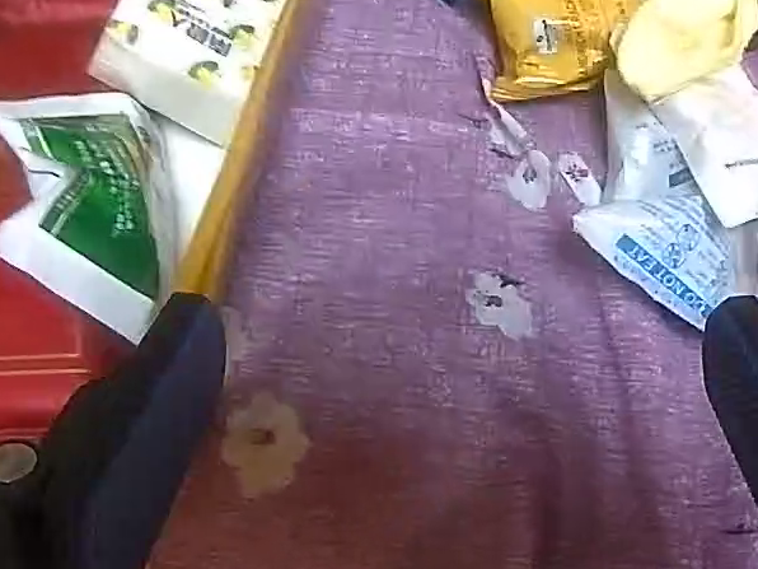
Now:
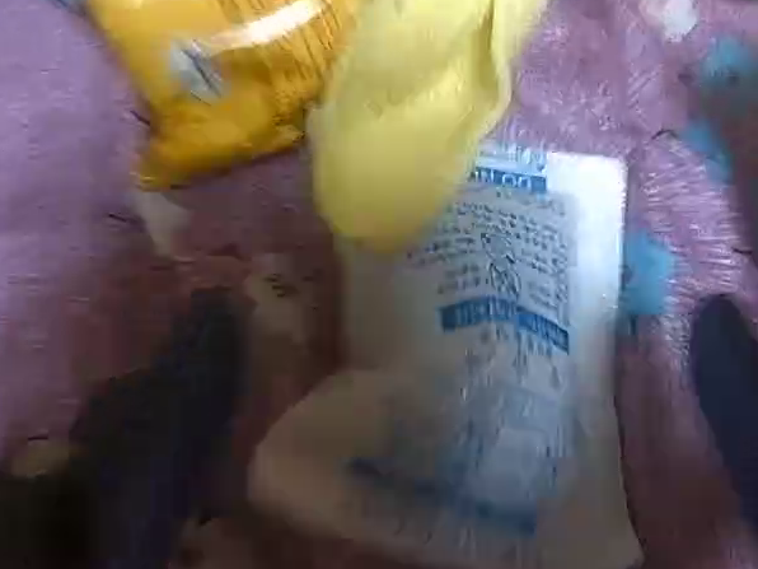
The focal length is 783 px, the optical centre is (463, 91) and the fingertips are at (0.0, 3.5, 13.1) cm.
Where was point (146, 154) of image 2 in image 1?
[494, 83]
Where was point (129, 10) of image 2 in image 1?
out of view
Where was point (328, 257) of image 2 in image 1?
[603, 154]
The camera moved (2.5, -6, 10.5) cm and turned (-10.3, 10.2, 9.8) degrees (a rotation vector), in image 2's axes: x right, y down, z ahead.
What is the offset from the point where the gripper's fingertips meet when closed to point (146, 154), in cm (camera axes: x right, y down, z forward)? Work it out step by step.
Same point in image 1: (494, 83)
Lens distortion: large, but it mostly cancels out here
Without the rotation = (494, 83) rotated by (10.3, -10.2, -9.8) degrees = (339, -53)
Parallax in y = -53 - 154 = -207 px
Pixels from centre = -53 - 91 = -144 px
Depth = (focal length * move down - pixels from centre * move ahead) / parallax = (783 * (-6) - (-144) * 10.5) / (-207) = (-4698 - (-1512)) / (-207) = -3186 / (-207) = 15.4 cm
Right of the camera ≈ -6.6 cm
Down from the camera ≈ 1.3 cm
From the fingertips = (right, down, depth) - fingertips = (-6.6, 1.3, 15.4) - (0.0, 3.5, 13.1) = (-6.6, -2.2, 2.3) cm
If I closed now, would that point be between the fingertips? no
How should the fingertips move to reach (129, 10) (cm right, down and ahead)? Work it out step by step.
Same point in image 1: out of view, so can't triangulate
Depth by eye ≈ 13.5 cm
Right of the camera ≈ -6.2 cm
Down from the camera ≈ -1.5 cm
From the fingertips = (right, down, depth) - fingertips = (-6.2, -1.5, 13.5) - (0.0, 3.5, 13.1) = (-6.2, -5.0, 0.4) cm
If I closed now, would that point be between the fingertips? no
